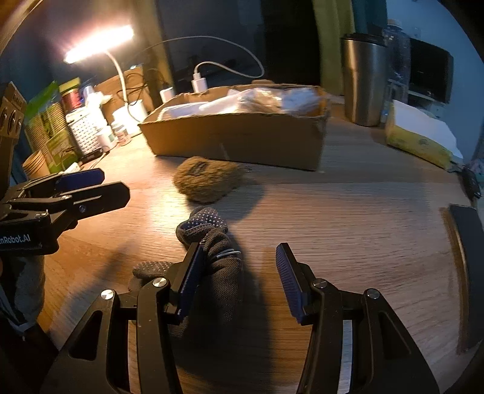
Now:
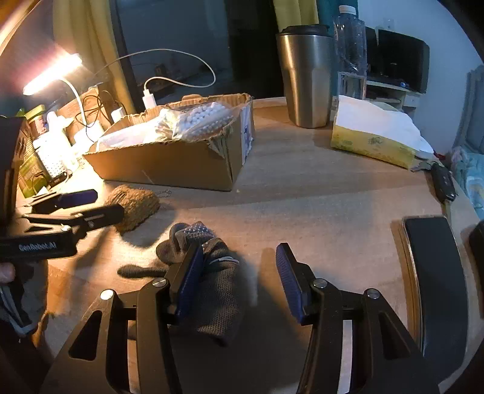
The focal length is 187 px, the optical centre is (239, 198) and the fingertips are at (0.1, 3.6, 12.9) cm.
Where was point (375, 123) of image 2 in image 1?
[424, 127]
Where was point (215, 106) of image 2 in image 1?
[308, 91]
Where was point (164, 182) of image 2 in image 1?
[242, 158]
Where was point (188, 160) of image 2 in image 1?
[286, 135]
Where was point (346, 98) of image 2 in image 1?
[399, 102]
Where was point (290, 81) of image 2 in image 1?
[352, 83]
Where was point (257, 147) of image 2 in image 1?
[328, 137]
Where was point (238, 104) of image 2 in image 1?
[320, 94]
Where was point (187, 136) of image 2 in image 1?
[291, 112]
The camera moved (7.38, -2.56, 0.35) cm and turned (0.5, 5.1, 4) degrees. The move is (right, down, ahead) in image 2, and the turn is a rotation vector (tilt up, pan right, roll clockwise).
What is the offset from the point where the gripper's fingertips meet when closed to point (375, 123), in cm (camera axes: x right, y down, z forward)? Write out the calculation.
In image 1: (424, 127)
Lens distortion: too large to triangulate
Depth ≈ 16.5 cm
Right of the camera ≈ 16.3 cm
Down from the camera ≈ -8.9 cm
Offset = (right, down, depth) - fingertips = (16.3, -8.9, 16.5) - (0.1, 3.6, 12.9) = (16.2, -12.5, 3.6) cm
Between the fingers? no
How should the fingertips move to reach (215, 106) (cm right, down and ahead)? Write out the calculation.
In image 1: (308, 91)
Lens distortion: too large to triangulate
Depth ≈ 16.9 cm
Right of the camera ≈ -2.3 cm
Down from the camera ≈ -9.2 cm
Offset = (right, down, depth) - fingertips = (-2.3, -9.2, 16.9) - (0.1, 3.6, 12.9) = (-2.4, -12.8, 4.0) cm
Between the fingers? no
